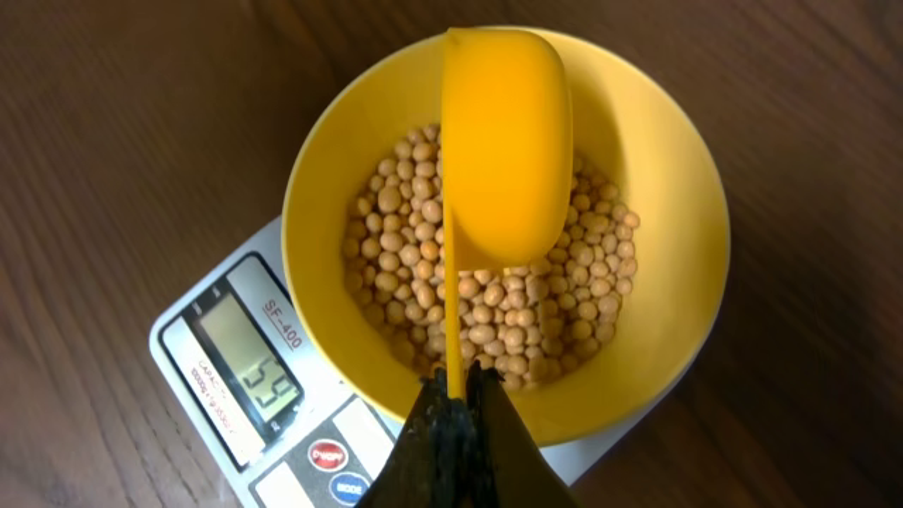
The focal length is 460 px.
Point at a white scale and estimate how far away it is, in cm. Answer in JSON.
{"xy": [299, 439], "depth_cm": 17.0}
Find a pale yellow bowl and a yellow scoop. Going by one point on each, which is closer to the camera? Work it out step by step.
Pale yellow bowl: pixel (638, 138), depth ≈ 13.8 cm
Yellow scoop: pixel (505, 96), depth ≈ 10.5 cm
Depths: 10.5 < 13.8
Closer: yellow scoop
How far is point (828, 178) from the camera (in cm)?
20.8
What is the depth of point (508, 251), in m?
0.113
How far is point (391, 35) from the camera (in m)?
0.242
